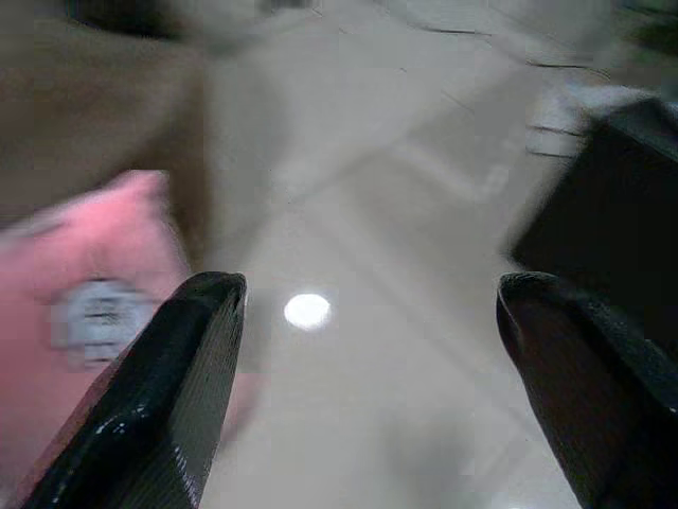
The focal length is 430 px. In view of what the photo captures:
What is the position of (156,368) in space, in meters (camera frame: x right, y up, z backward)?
(-0.025, -0.017, -0.061)

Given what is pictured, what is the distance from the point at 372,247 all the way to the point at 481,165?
1.080 feet

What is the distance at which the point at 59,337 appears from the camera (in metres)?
0.311

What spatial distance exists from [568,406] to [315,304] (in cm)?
64.1

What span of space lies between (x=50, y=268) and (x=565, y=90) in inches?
42.83

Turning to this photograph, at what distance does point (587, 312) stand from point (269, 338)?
2.033ft

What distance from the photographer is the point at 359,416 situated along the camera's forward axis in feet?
1.957

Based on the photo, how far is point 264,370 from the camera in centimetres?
62.5

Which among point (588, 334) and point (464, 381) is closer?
point (588, 334)

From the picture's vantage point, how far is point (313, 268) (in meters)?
0.748

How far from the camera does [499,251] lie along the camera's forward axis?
0.795 meters

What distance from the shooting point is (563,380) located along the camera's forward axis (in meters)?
0.077

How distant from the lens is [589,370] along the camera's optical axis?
0.070m

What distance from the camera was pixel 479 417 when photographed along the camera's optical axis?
607mm

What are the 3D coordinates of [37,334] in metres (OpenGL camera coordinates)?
(-0.208, -0.059, -0.301)

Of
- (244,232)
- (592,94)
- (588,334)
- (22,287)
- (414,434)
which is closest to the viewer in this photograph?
(588,334)

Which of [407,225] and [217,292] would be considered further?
[407,225]
